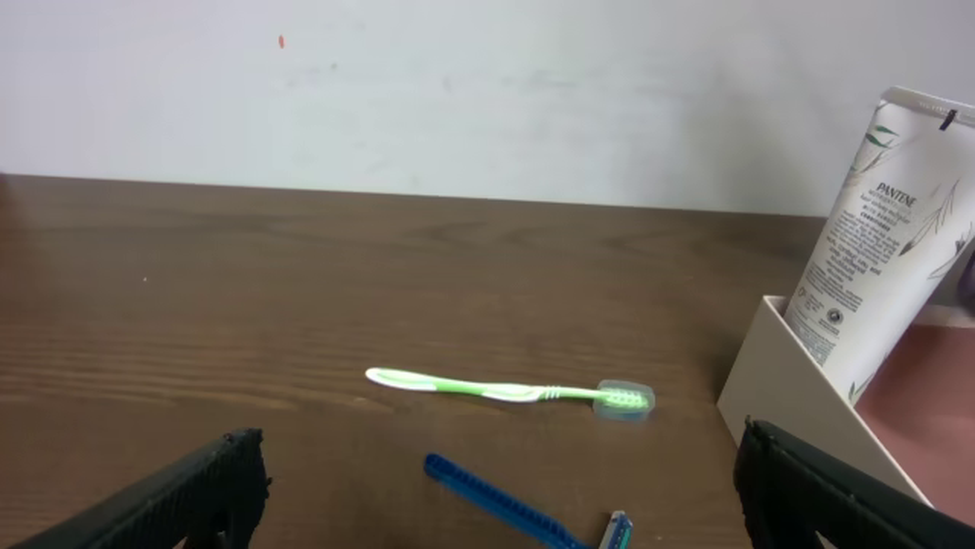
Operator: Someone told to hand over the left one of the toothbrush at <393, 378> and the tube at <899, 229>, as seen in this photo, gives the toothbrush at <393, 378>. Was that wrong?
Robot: no
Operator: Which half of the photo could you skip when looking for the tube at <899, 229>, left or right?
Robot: left
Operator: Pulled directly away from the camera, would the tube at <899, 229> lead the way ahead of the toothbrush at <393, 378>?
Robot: no
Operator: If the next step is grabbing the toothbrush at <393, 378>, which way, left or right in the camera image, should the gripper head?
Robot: left
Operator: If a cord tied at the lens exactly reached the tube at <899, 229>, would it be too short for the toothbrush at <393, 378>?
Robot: yes
